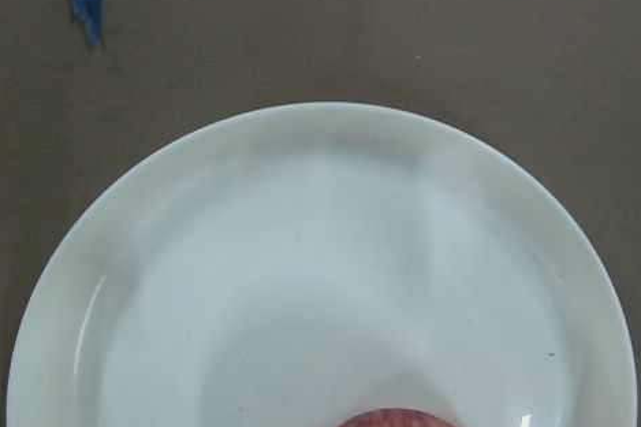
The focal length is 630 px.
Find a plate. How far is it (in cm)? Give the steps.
Pixel: (315, 286)
Opposite edges: (29, 303), (618, 303)
Size in pixels = 618 - 29 = 589 px
Real size: about 17.3 cm
Depth = focal length * real size / size in pixels = 630 * 17.3 / 589 = 18.5 cm
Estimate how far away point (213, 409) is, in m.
0.198
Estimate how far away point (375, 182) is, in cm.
19.4
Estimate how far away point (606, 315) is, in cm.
19.3
